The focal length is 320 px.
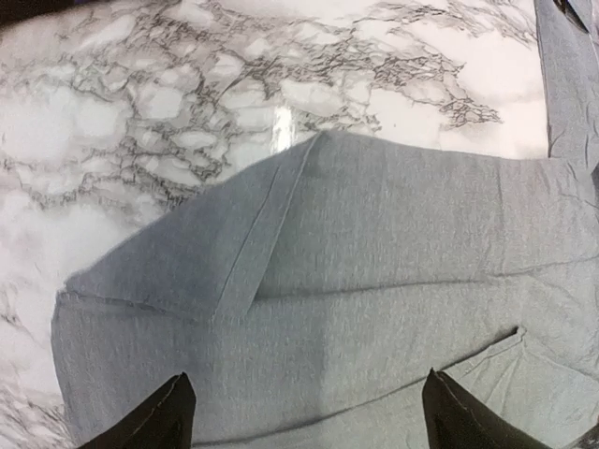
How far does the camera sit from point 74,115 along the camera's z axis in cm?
15.1

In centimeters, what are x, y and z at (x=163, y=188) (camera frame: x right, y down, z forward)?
(-8.1, -2.4, 16.6)

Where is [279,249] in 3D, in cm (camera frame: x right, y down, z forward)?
(-1.5, 1.1, 18.1)

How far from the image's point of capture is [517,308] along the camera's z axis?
226 mm

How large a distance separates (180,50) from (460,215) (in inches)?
8.66

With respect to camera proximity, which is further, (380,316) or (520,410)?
(520,410)

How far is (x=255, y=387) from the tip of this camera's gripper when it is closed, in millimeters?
102

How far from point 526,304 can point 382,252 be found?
16.0 centimetres

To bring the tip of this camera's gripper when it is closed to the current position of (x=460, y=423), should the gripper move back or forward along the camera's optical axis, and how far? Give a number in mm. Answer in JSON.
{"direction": "back", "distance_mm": 27}

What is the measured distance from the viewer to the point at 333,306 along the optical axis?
187 millimetres

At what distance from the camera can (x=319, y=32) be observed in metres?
0.18

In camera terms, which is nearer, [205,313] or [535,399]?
[205,313]

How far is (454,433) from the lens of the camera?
0.07 meters

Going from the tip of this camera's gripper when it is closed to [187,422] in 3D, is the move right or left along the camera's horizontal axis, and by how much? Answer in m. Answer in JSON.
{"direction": "left", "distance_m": 0.041}

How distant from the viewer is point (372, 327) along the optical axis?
19.3 centimetres

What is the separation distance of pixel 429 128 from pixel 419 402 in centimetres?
20.3

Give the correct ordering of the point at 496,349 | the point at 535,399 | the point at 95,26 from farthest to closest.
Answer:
the point at 535,399 > the point at 496,349 > the point at 95,26

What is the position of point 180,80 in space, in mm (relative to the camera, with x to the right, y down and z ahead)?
(-76, -90, 166)

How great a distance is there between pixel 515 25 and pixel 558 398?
422 mm

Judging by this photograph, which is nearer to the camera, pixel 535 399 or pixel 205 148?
pixel 205 148

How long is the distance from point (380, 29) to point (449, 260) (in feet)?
0.57

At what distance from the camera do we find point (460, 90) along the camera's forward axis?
0.688 ft

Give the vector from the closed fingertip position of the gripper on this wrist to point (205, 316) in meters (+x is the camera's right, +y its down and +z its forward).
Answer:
(-0.059, -0.004, 0.079)

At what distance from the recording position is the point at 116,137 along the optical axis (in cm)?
15.8

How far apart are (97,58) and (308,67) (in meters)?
0.14

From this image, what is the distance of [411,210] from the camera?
0.20 metres

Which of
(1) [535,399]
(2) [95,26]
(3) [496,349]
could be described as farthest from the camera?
(1) [535,399]
